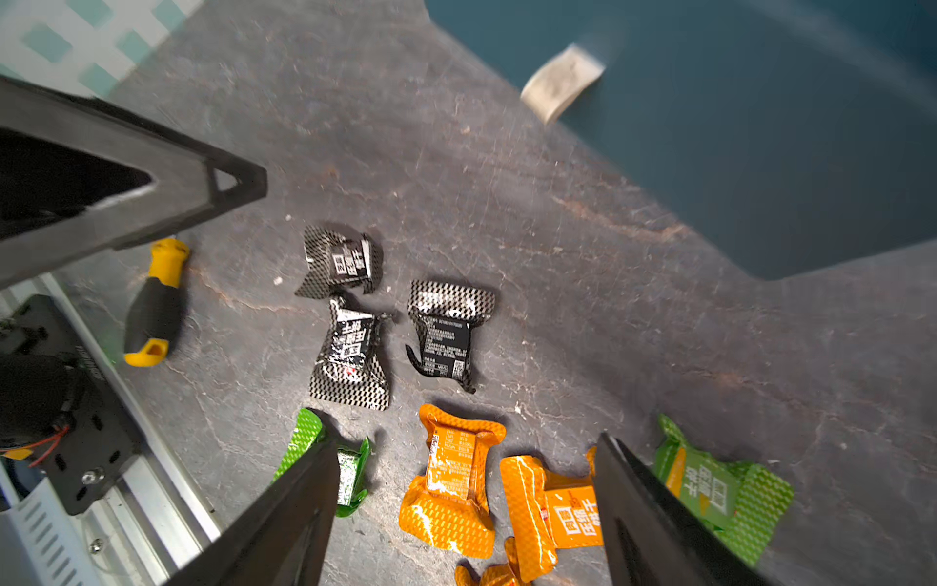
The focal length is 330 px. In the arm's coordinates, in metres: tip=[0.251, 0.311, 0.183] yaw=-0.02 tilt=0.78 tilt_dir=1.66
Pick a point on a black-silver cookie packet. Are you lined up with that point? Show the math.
Black-silver cookie packet: at (447, 310)
Where the gripper would land if lowered vertically: (486, 427)
Error right in the picture ≈ -0.031 m
Error up in the picture ≈ 0.083 m
Picture right, in the arm's axes = (cos(yaw), sin(yaw)) = (cos(-0.02), sin(-0.02)) = (1.000, -0.020)
Picture up, in the arm's axes = (-sin(yaw), cos(yaw)) = (0.020, 1.000)
Move = error right · picture right + error up · picture up = -0.031 · (1.000, -0.020) + 0.083 · (0.020, 1.000) = (-0.029, 0.084) m
Goal = tip + move = (0.251, 0.311) + (-0.029, 0.084) = (0.222, 0.395) m
Distance to move = √((-0.029)² + 0.084²) = 0.089 m
Lined up (within 0.02 m)? 0.089 ≥ 0.02, so no
